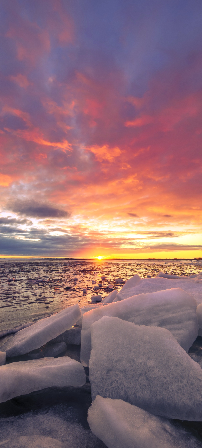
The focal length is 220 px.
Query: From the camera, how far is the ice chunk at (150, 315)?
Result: I'd estimate 181cm.
